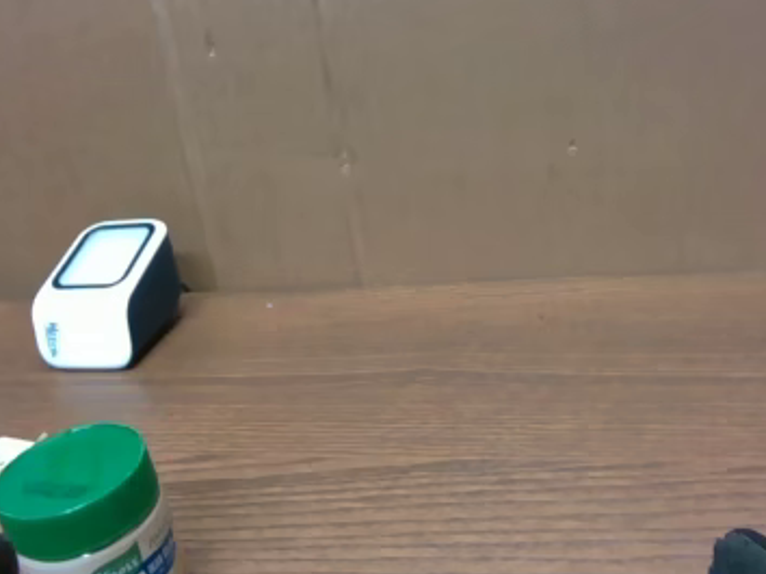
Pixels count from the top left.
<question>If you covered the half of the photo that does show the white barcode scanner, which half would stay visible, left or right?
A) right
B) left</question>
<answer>A</answer>
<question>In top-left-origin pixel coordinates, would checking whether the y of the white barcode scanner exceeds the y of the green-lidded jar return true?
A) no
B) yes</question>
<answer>A</answer>
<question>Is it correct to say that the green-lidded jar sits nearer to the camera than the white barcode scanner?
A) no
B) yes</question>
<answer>B</answer>
